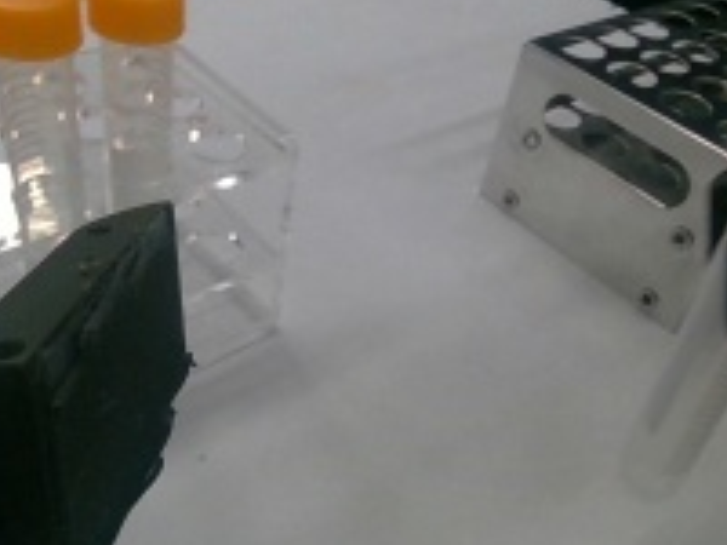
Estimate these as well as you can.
is the spot at pixel <412, 96> nearer to camera compared to the spot at pixel <379, 267>
Answer yes or no. no
I'd like the distance from the camera to the spot at pixel <405, 412>. I need it in m. I'd say 0.250 m.
What is the distance between the camera and the spot at pixel <248, 147>? I need it in m. Around 0.220 m.
Need depth of the spot at pixel <528, 307> from the camera. I need it in m. 0.295 m, roughly.
What is the depth value of the spot at pixel <423, 503>? I need it in m. It's 0.226 m away.
Is the spot at pixel <299, 63> less than 0.9 m out from the lens? Answer yes or no. yes
